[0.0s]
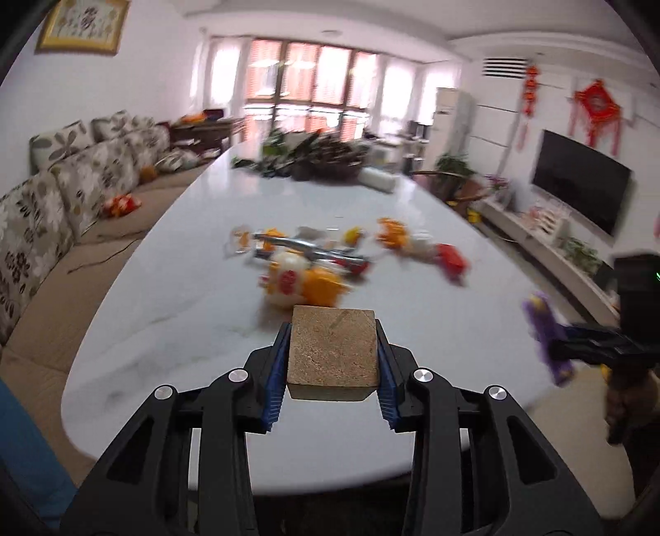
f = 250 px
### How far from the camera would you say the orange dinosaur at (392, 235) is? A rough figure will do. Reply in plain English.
Looking through the camera, the orange dinosaur at (392, 235) is about 45 cm away.

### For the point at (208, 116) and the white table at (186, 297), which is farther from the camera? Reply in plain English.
Comparing the point at (208, 116) with the white table at (186, 297), the object at greater depth is the point at (208, 116).

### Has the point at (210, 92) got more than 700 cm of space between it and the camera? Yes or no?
No

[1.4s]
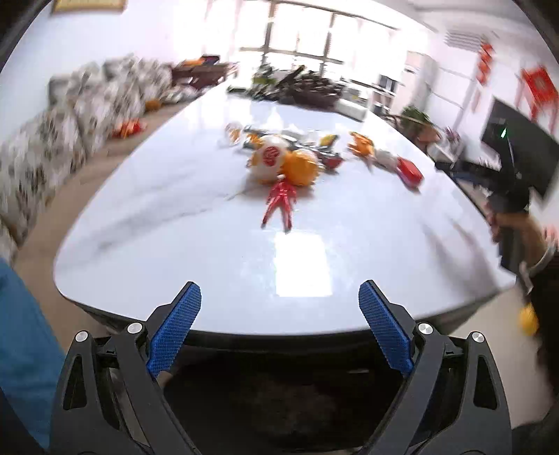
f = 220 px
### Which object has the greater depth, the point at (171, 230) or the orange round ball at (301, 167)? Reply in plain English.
Seen from the camera, of the point at (171, 230) and the orange round ball at (301, 167) the further one is the orange round ball at (301, 167).

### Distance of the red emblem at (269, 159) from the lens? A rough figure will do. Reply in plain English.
In this image, the depth of the red emblem at (269, 159) is roughly 25 cm.

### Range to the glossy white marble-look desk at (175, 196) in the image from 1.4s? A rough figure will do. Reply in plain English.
Relative to the camera, the glossy white marble-look desk at (175, 196) in the image from 1.4s sits at a depth of 25 cm.

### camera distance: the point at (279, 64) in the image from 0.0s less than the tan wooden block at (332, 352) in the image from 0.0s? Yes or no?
No

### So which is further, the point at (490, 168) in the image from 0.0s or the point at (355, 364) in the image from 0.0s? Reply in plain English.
From the camera's viewpoint, the farther of the point at (490, 168) in the image from 0.0s and the point at (355, 364) in the image from 0.0s is the point at (490, 168) in the image from 0.0s.

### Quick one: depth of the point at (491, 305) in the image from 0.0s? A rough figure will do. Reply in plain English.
The picture puts the point at (491, 305) in the image from 0.0s at a depth of 36 cm.

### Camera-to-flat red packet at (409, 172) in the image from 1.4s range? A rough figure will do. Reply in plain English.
The distance from the camera to the flat red packet at (409, 172) in the image from 1.4s is 35 cm.

